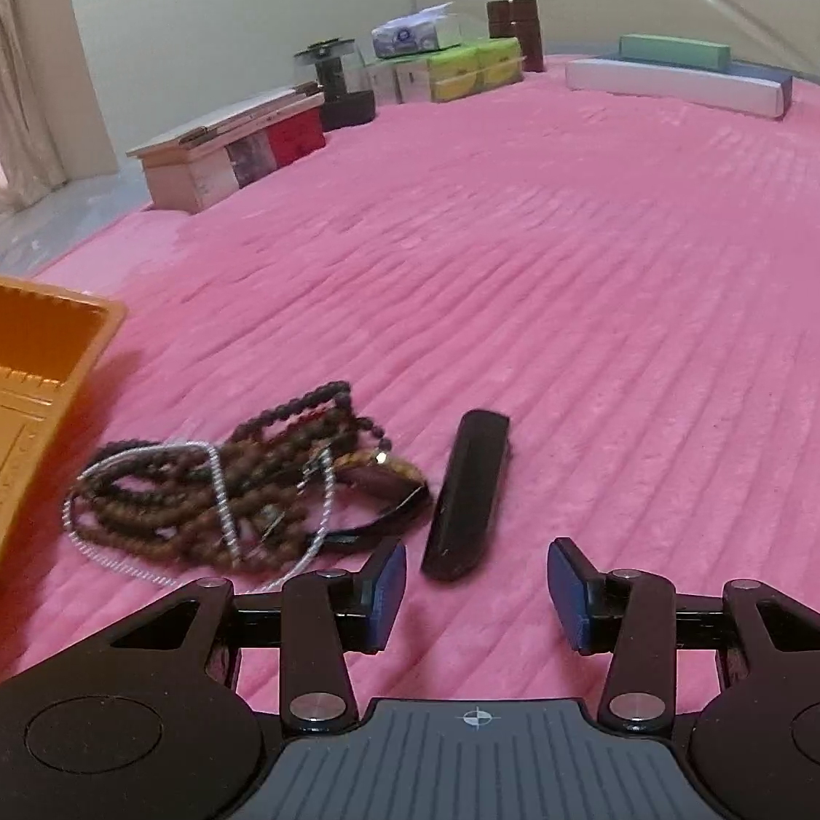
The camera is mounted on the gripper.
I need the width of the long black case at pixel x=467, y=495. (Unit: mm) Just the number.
23
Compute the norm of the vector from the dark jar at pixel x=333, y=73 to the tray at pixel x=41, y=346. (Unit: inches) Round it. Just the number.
26
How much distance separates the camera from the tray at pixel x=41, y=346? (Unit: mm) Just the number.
297
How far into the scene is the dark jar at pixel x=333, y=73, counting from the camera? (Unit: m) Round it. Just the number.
0.72
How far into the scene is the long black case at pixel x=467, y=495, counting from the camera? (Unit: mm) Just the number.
200
